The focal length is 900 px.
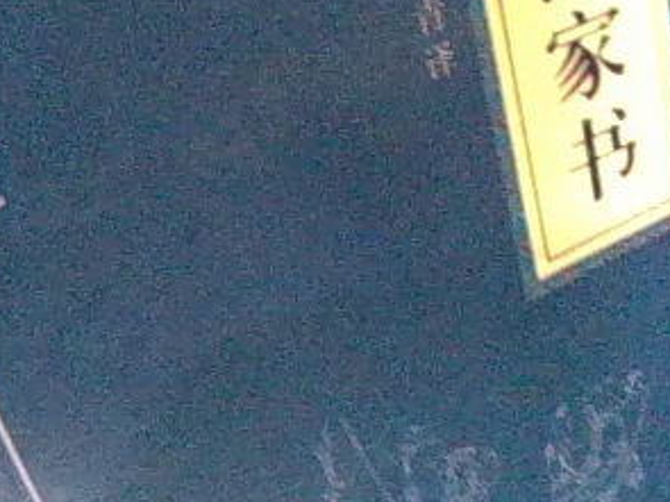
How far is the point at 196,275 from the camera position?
0.354 ft

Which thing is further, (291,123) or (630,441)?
(630,441)

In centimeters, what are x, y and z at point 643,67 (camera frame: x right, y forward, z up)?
(4.6, 13.7, 2.7)

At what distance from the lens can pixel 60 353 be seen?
10.2 centimetres

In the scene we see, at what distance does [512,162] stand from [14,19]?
2.77 inches

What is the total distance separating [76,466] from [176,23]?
5.4cm

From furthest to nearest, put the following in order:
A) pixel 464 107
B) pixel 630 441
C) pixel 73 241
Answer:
pixel 630 441 → pixel 464 107 → pixel 73 241

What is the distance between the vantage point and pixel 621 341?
14.7 centimetres

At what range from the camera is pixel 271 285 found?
11.4cm

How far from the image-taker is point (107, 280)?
10.2 centimetres

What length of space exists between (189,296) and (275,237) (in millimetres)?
13

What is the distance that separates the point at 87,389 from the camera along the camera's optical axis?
0.343ft

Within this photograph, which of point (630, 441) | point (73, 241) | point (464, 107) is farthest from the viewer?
point (630, 441)

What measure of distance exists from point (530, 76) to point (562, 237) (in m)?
0.03

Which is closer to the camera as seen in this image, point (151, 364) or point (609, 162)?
point (151, 364)

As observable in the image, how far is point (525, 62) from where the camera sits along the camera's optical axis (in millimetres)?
125

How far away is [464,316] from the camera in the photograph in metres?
0.13

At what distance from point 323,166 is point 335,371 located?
0.03 meters

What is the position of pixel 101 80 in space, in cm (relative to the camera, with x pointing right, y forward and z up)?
(-2.6, 9.6, 1.9)

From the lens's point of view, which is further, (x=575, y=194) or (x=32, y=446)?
(x=575, y=194)

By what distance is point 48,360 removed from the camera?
0.10 m

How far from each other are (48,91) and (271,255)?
1.35 inches

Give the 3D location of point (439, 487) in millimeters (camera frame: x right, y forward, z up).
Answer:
(15, 136, -35)
